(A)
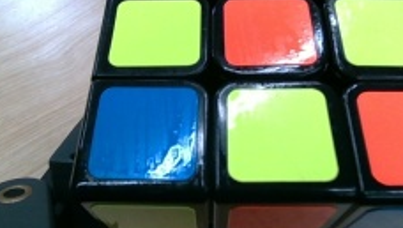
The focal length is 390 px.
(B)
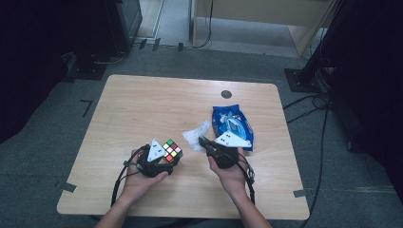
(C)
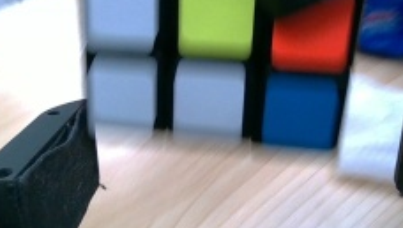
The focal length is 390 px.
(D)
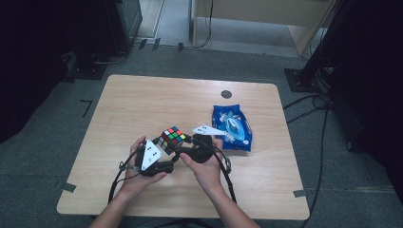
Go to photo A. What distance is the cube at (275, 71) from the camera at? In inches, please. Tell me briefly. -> Roughly 2.7 inches from the viewpoint.
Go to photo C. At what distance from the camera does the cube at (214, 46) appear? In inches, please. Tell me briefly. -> Depth: 3.4 inches.
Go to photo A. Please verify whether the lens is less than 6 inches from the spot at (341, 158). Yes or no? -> yes
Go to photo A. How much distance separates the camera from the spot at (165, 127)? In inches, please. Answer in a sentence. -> It's about 2.5 inches away.
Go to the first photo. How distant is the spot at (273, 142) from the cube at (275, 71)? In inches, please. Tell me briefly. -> ~0.6 inches
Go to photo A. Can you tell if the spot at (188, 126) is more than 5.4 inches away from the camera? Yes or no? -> no
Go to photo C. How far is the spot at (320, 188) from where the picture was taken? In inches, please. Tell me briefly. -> Around 7.7 inches.
